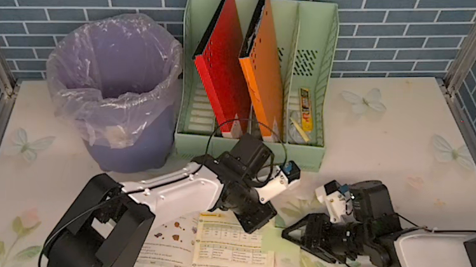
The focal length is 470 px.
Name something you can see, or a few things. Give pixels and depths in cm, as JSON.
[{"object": "purple trash bin", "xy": [114, 81], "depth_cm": 104.0}, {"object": "pens in organizer", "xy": [306, 124], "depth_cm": 112.9}, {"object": "red folder", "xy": [222, 62], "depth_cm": 87.3}, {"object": "orange folder", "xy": [258, 55], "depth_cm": 87.9}]
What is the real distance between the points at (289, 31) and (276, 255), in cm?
49.0
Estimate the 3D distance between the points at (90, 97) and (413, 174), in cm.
72.1
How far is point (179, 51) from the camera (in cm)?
90.7
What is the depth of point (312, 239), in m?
0.830
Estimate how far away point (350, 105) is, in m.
1.190
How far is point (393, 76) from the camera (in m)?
1.273
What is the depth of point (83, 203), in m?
0.553
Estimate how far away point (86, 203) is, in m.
0.552
